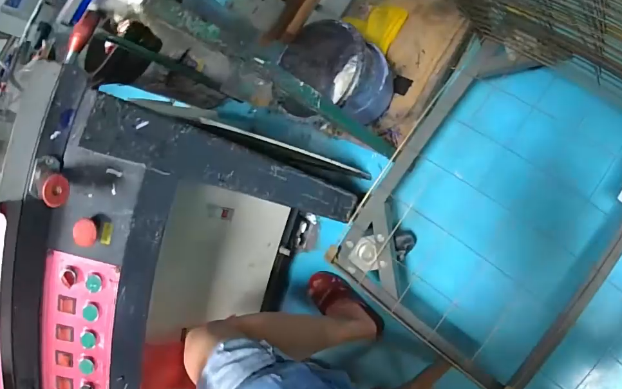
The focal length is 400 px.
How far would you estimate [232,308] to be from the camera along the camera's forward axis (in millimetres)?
992

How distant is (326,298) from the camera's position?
1.090 meters

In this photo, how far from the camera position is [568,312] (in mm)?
620

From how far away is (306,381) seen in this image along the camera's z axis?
0.446 metres

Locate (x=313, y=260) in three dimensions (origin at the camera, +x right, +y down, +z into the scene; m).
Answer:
(0.007, 0.195, 1.173)

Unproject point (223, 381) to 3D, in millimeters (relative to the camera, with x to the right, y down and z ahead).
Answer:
(-138, 254, 511)

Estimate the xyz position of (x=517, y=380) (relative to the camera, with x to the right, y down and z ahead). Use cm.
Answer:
(38.7, 35.4, 61.8)

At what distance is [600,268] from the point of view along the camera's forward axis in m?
0.598

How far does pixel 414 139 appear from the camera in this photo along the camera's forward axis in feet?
2.935

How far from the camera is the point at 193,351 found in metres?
0.674

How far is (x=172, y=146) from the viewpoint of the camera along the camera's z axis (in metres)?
0.569

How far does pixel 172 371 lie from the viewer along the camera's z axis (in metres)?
0.860
